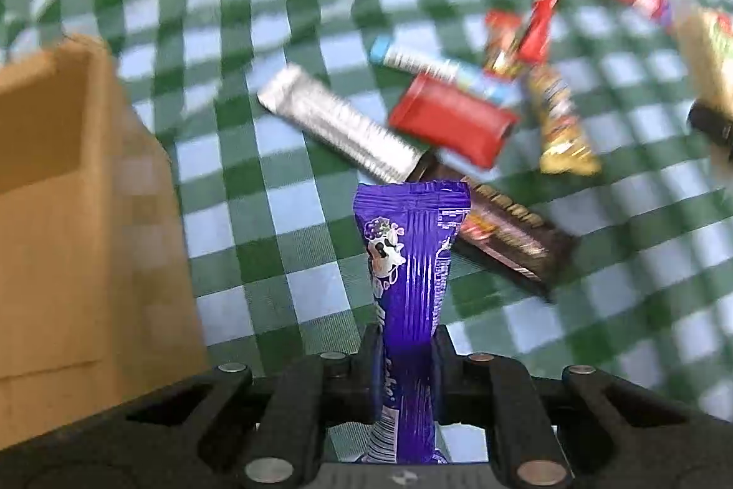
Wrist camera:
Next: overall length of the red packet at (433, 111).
8 cm

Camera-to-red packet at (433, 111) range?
32 cm

